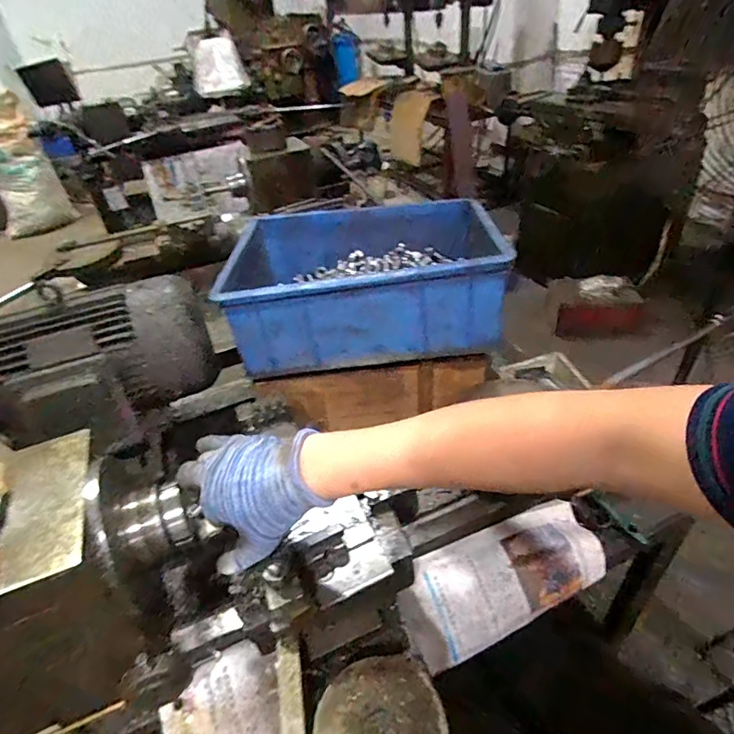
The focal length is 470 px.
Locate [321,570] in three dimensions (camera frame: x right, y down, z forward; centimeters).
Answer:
(-4.2, 18.5, 42.9)

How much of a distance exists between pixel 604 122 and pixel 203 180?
2.01 metres

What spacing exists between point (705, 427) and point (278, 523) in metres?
0.29

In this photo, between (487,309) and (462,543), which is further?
(487,309)

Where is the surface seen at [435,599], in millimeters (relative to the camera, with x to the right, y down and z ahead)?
(82, 278, 564)

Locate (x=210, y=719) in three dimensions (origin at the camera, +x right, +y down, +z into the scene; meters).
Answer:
(-0.167, 0.376, 0.503)

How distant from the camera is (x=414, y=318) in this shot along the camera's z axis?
0.65 meters

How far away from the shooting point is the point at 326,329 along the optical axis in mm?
653

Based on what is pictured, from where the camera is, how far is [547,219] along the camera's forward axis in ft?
7.59

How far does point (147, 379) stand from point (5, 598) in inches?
15.39

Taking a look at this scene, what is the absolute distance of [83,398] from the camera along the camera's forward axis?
2.007 feet

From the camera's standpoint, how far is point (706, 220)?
2.21 meters

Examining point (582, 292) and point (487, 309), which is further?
point (582, 292)

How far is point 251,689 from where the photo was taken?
1.708 feet

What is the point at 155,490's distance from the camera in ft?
1.48

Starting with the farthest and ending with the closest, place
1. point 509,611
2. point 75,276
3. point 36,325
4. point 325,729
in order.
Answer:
point 75,276 → point 36,325 → point 509,611 → point 325,729

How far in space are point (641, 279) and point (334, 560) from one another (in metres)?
2.55

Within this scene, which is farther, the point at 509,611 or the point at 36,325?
the point at 36,325

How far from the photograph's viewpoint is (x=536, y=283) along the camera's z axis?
2389 millimetres

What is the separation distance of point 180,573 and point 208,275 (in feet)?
4.08

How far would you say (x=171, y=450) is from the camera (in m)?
0.88

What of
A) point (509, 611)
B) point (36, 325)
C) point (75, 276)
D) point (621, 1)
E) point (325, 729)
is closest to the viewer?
point (325, 729)

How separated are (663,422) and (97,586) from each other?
431 millimetres
